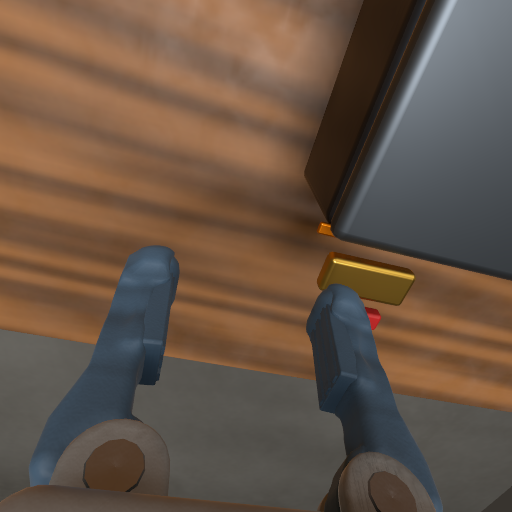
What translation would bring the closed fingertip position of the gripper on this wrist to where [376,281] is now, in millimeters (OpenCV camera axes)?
(67, 0, 62)

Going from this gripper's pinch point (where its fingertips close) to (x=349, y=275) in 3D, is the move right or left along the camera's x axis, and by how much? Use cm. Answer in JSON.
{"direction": "right", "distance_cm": 5.2}

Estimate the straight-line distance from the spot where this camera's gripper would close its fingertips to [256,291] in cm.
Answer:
19.0

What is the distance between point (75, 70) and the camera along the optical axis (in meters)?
0.219

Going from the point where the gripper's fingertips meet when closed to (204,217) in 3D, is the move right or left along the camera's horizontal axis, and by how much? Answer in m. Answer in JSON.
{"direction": "left", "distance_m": 0.037}

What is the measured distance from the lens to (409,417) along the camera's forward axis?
1.806 metres

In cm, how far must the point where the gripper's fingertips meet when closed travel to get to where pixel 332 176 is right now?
9.7

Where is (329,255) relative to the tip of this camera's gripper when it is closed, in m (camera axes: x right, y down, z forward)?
(0.042, -0.013, 0.059)

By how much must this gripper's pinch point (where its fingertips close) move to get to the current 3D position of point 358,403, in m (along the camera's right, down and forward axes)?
(0.029, 0.024, -0.036)

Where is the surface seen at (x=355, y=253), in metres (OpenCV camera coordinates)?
(0.085, -0.002, 0.295)

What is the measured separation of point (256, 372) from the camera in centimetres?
159.4

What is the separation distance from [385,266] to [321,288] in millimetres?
36

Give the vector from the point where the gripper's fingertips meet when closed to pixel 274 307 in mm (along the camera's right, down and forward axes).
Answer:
(21, 35, 199)

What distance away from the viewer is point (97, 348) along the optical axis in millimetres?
77

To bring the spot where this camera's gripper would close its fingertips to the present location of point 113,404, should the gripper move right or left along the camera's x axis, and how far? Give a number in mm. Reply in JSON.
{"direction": "left", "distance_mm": 24}

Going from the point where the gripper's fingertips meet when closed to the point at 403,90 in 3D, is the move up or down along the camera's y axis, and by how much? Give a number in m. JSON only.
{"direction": "up", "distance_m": 0.078}

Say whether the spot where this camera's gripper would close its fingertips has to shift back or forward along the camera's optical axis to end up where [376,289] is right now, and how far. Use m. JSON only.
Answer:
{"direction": "forward", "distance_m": 0.064}

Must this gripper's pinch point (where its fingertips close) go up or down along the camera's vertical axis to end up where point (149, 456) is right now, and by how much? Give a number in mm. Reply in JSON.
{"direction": "down", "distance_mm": 21}

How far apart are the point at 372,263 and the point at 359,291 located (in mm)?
17

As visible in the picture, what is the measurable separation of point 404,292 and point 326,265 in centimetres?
4.7
